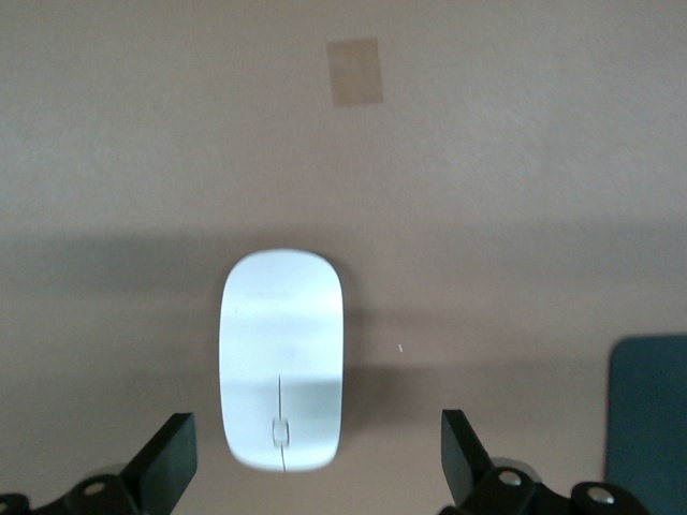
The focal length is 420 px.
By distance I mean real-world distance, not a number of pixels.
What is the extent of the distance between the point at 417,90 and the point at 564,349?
0.488 ft

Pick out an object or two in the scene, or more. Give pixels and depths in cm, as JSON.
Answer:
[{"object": "mouse", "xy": [280, 361], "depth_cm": 19.5}]

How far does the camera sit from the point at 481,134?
198 millimetres

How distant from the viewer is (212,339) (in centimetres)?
21.1

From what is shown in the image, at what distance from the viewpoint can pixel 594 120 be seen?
0.20 meters

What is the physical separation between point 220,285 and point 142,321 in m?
0.04

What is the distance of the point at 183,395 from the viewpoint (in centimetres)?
21.4

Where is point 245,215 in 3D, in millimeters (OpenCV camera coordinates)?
(-49, -23, 202)

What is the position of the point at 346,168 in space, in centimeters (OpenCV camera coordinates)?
(0.0, -4.5, 19.9)

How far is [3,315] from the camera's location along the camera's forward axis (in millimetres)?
207

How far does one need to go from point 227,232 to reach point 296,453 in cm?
11.4

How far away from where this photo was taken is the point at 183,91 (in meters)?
0.19

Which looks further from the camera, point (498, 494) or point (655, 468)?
point (655, 468)

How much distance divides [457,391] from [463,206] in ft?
0.31

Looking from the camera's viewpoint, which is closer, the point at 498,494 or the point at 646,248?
the point at 498,494

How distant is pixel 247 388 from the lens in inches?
7.72

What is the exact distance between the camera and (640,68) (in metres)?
0.19

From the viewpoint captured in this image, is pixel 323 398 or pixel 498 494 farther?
pixel 323 398
